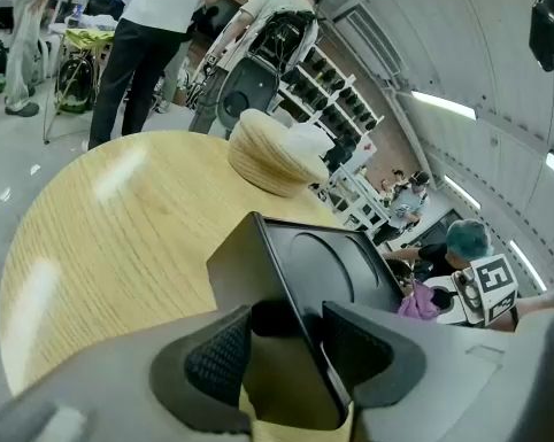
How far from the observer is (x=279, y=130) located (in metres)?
0.316

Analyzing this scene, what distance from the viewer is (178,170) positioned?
21.0 centimetres

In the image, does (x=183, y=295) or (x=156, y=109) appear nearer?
(x=183, y=295)

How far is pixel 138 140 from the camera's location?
18.5 centimetres

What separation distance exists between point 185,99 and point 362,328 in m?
3.042

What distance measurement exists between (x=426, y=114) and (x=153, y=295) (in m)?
5.097

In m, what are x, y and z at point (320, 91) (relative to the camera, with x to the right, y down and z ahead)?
(0.751, -2.338, 2.663)

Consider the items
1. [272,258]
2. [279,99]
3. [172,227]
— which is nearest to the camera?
[272,258]

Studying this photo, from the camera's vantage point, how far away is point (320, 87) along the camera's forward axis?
261.2 centimetres

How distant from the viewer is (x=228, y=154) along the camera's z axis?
1.007 feet

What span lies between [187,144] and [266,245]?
24.9 centimetres

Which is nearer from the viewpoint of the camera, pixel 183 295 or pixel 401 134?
pixel 183 295

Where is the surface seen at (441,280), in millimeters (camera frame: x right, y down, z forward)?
(304, 109, 236)

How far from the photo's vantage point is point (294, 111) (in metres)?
2.955

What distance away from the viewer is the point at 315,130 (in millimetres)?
301

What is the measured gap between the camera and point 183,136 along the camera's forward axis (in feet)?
0.848

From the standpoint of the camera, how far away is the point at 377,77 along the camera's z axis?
2838 millimetres

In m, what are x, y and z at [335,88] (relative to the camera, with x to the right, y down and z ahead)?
(1.031, -2.415, 2.642)

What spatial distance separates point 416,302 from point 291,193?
308 millimetres

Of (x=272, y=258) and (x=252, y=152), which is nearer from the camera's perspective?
(x=272, y=258)

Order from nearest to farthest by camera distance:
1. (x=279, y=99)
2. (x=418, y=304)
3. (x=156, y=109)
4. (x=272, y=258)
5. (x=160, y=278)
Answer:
1. (x=272, y=258)
2. (x=160, y=278)
3. (x=418, y=304)
4. (x=156, y=109)
5. (x=279, y=99)

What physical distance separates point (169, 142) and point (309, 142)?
0.236 metres

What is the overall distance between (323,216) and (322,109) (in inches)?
130.35
